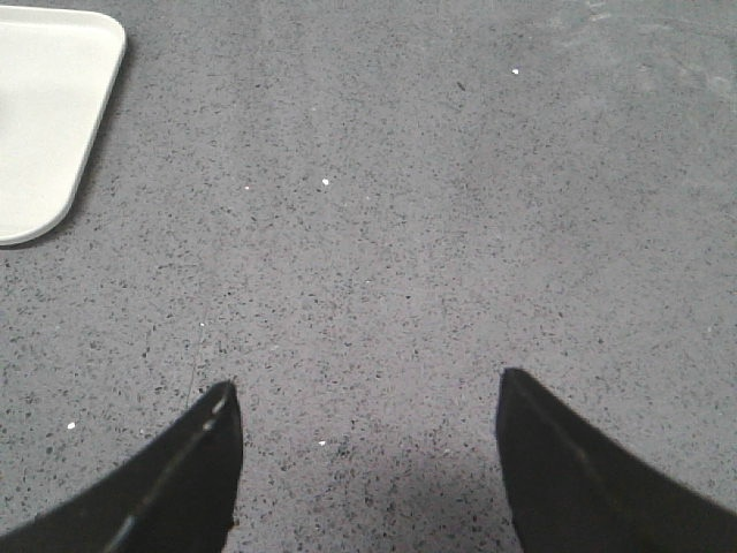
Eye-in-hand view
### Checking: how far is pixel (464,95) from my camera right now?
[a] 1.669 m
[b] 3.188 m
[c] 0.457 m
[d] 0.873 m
[c] 0.457 m

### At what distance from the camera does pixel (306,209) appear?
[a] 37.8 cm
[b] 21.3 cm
[a] 37.8 cm

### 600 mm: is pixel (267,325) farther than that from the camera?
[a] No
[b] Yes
[a] No

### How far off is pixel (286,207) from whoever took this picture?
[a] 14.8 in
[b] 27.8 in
[a] 14.8 in

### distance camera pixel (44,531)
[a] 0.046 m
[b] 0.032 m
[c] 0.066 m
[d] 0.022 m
[c] 0.066 m

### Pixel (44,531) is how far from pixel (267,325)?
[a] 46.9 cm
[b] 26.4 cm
[b] 26.4 cm

